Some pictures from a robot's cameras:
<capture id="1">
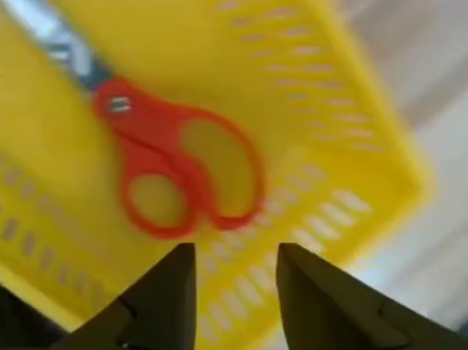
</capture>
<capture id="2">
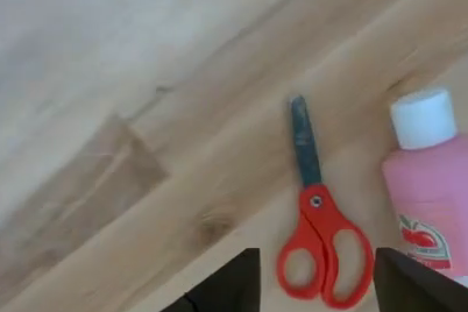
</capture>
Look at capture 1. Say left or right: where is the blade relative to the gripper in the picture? Left.
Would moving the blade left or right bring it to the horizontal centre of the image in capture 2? Left.
